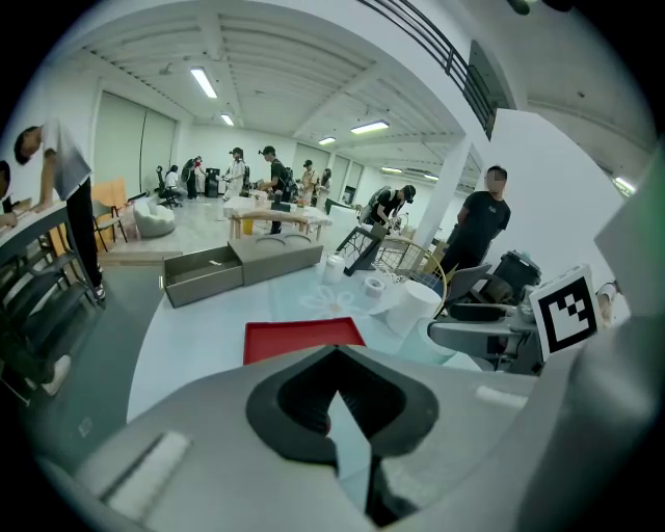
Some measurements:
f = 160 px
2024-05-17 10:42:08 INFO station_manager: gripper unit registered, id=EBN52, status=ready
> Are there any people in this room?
Yes, several people.
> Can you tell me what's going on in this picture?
A wide fisheye view from a gripper looks over a white table with a red tray and a grey box, while several people stand or work around a large white room.
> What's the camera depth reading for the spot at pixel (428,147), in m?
2.46 m
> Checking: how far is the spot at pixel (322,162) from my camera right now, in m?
4.89 m
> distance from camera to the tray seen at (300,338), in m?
0.25 m
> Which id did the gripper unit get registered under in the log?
The gripper unit was registered under the id EBN52.
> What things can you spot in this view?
I can see a red tray, a grey box, a white table, a roll of tape, a yellow wire basket, chairs, a black-and-white square marker, ceiling lights and several people.
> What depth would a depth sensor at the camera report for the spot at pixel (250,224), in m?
2.54 m
